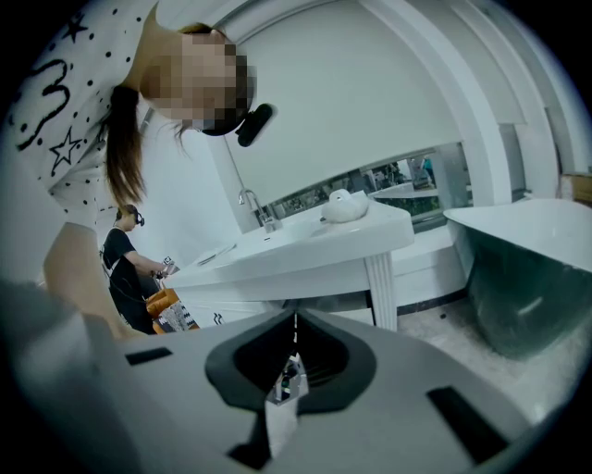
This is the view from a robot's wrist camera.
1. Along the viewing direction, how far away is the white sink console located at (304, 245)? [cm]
22.5 cm
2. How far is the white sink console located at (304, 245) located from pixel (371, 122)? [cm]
85.8 cm
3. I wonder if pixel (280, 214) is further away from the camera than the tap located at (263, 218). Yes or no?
Yes
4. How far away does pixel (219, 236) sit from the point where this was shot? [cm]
97.1 cm
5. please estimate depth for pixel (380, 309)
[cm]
25.9 cm
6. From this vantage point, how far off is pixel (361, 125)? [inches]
24.4 in
